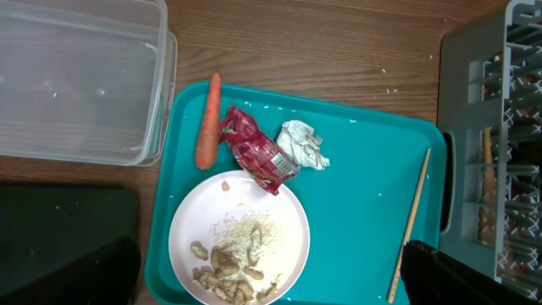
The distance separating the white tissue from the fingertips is 0.28 m.
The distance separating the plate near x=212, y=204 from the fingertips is 0.29 m.
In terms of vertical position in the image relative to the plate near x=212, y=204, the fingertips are further down.
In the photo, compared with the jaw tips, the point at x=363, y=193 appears higher.
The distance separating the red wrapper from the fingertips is 0.28 m.
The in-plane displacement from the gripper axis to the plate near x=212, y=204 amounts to 0.08 m left and 0.16 m down.
